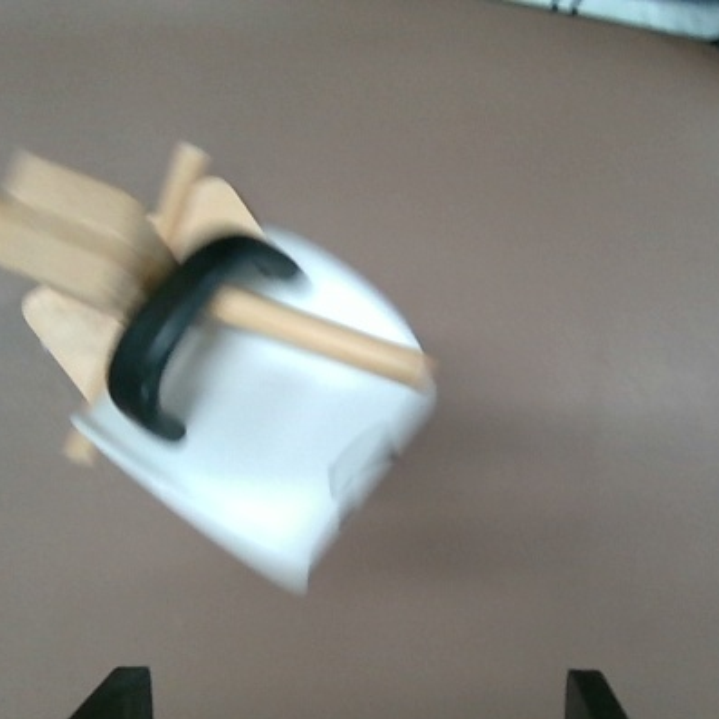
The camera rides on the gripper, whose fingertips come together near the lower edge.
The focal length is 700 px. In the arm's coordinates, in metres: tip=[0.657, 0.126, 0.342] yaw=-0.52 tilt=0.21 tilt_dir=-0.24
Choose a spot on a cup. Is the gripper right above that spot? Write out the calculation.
Cup: at (272, 455)
Going straight down, the gripper lands at: (296, 515)
Offset right in the image ~ -0.019 m
Offset up in the image ~ 0.057 m
Image right, in the arm's axes = (cos(yaw), sin(yaw)) = (cos(-0.52), sin(-0.52)) = (0.868, -0.497)
Image up, in the arm's axes = (-sin(yaw), cos(yaw)) = (0.497, 0.868)
Move = offset right * image right + offset up * image up = -0.019 * (0.868, -0.497) + 0.057 * (0.497, 0.868) = (0.012, 0.059) m
Goal = tip + move = (0.657, 0.126) + (0.012, 0.059) = (0.669, 0.185) m
Length of the move = sqrt(0.012**2 + 0.059**2) = 0.060 m
Lined up (within 0.02 m)? 0.060 >= 0.02, so no
